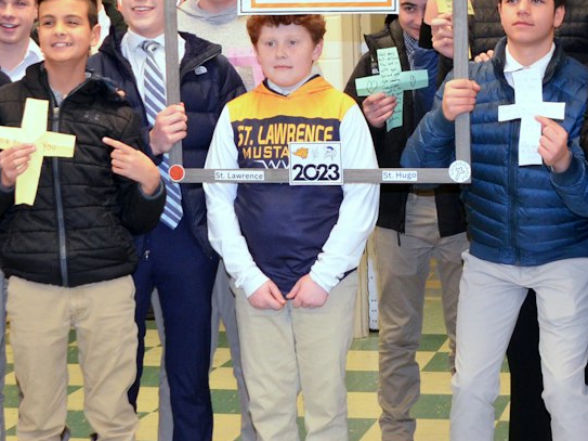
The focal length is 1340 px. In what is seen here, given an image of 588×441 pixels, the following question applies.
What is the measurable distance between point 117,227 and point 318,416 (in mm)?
798

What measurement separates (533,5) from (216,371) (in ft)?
10.8

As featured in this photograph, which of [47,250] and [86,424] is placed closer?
[47,250]

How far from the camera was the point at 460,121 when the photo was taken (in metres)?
3.74

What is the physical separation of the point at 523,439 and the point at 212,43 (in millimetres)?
1601

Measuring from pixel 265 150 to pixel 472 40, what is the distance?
0.85 metres

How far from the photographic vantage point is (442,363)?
6539mm

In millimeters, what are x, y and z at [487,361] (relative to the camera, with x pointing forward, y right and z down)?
(3916, 562, 408)

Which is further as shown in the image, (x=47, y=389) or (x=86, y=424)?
(x=86, y=424)

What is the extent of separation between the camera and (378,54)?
167 inches

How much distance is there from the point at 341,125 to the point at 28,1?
1007 millimetres

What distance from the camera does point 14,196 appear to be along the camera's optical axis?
3712 mm

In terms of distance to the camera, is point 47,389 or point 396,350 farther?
point 396,350

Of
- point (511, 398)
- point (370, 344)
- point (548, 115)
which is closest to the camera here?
point (548, 115)

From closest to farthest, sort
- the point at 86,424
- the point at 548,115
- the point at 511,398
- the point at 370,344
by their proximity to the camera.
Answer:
the point at 548,115
the point at 511,398
the point at 86,424
the point at 370,344

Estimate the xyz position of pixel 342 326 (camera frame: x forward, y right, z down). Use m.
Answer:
(3.90, 0.14, 0.31)

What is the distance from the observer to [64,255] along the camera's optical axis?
3767 millimetres

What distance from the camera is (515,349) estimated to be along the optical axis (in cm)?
432

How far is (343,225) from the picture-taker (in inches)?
151

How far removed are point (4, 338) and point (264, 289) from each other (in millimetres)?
819

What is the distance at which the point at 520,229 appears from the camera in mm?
3797

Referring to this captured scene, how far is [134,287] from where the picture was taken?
4028mm

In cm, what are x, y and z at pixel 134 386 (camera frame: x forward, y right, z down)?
(408, -48, 50)
